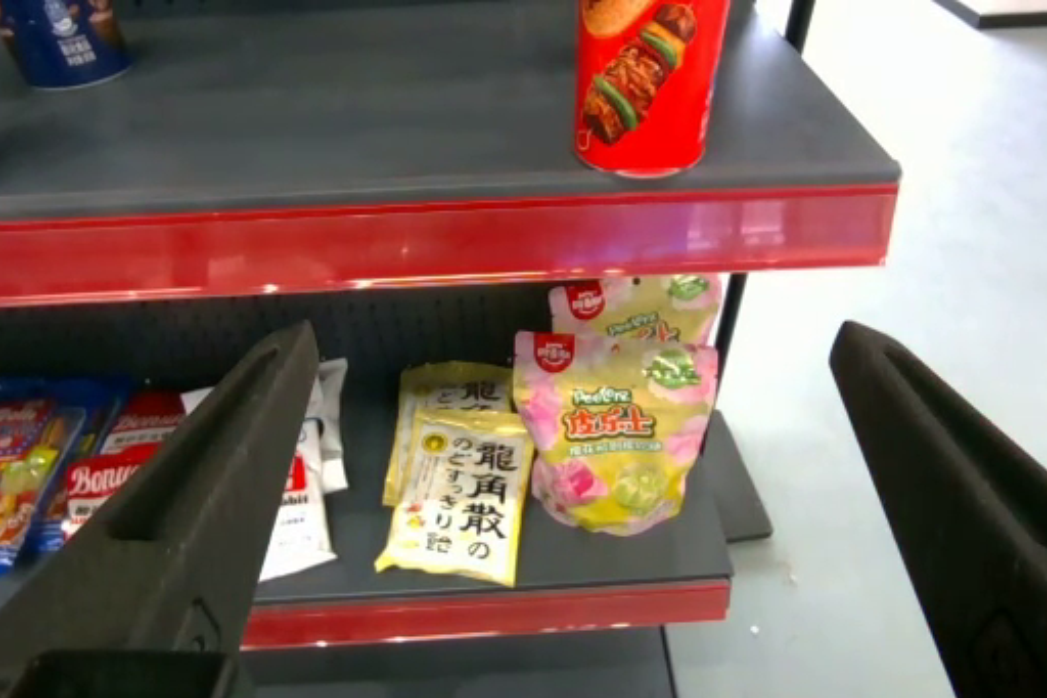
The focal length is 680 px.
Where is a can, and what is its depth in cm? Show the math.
Position in the image: (651, 41)
Edges: (576, 86), (711, 89)
Span in the image = sqrt((711 - 576)^2 + (89 - 86)^2) = 135 px
Actual span ≈ 6.0 cm
Distance = focal length * actual span / span in the image = 680 * 6.0 / 135 = 30.2 cm
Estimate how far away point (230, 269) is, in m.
0.319
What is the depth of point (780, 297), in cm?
177.8
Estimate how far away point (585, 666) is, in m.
0.993
